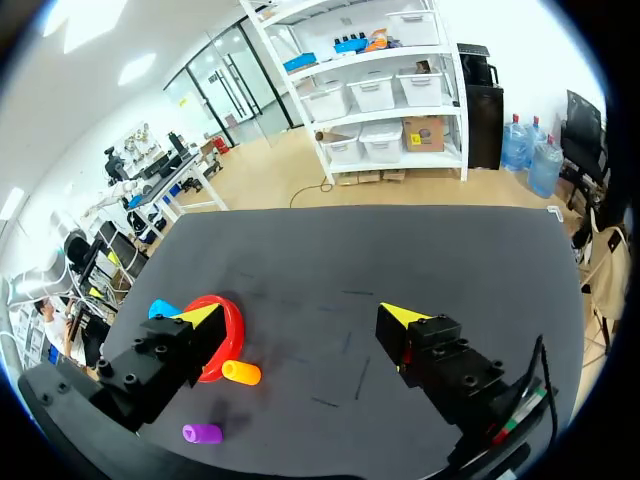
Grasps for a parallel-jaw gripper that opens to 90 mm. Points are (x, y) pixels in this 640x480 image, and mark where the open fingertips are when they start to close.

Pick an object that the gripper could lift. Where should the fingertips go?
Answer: [[240, 389], [247, 356]]

